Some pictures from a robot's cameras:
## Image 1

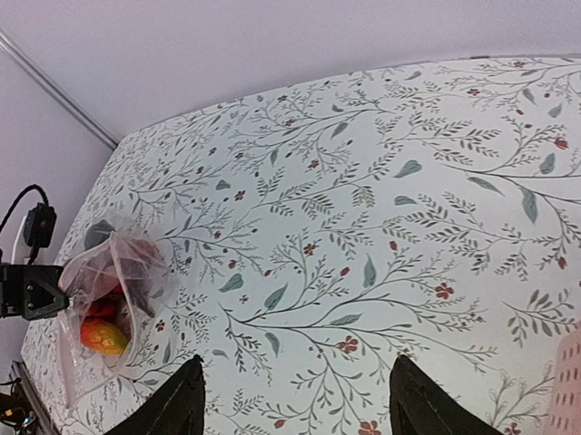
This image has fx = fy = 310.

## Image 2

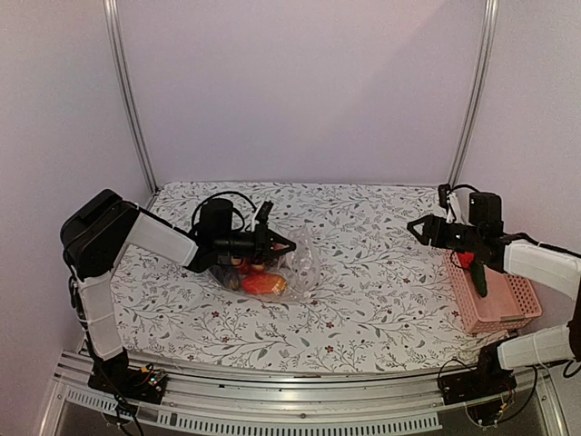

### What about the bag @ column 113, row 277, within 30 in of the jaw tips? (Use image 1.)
Yes

